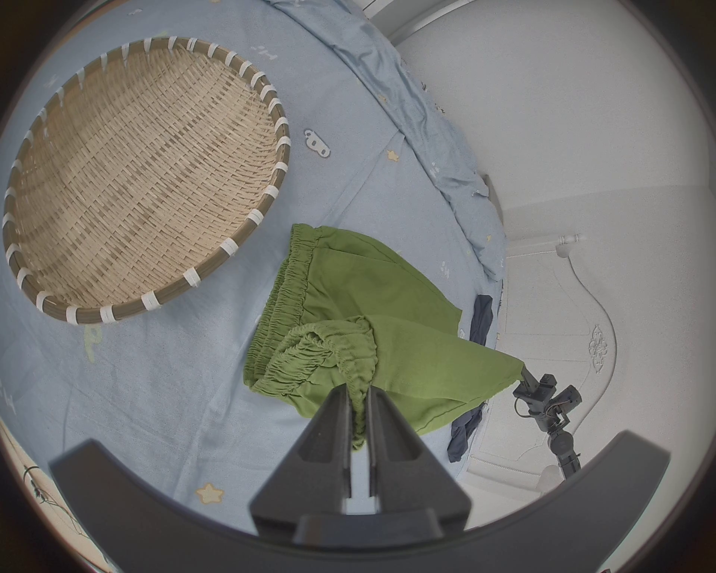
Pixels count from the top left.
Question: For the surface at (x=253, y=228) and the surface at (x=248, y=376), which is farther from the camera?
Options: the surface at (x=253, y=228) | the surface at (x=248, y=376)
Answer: the surface at (x=248, y=376)

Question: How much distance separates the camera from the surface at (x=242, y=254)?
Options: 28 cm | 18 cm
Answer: 18 cm

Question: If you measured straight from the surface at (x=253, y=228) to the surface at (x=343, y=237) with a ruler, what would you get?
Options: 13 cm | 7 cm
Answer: 13 cm

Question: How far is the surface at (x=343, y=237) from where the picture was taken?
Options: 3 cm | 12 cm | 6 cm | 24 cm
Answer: 24 cm

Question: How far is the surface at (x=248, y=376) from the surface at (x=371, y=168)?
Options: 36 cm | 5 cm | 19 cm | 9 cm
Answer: 36 cm

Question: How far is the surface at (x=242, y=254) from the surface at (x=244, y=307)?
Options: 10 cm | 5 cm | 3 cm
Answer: 5 cm

